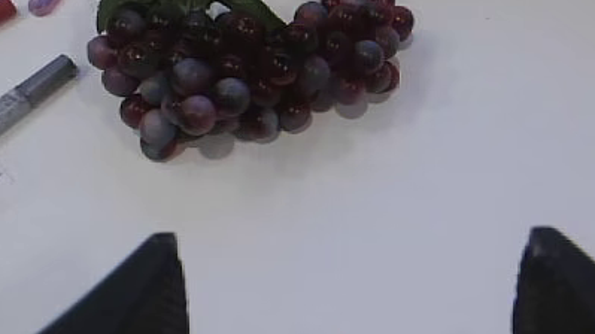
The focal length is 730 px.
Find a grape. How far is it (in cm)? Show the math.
Location: (118, 84)
Opposite edges: (102, 73), (133, 92)
Apparent size = √((133 - 102)² + (92 - 73)²) = 36 px
True size ≈ 1.7 cm
Distance = focal length · true size / apparent size = 730 · 1.7 / 36 = 34.5 cm
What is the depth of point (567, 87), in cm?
43.0
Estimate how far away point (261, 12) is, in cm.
38.5
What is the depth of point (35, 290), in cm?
34.1
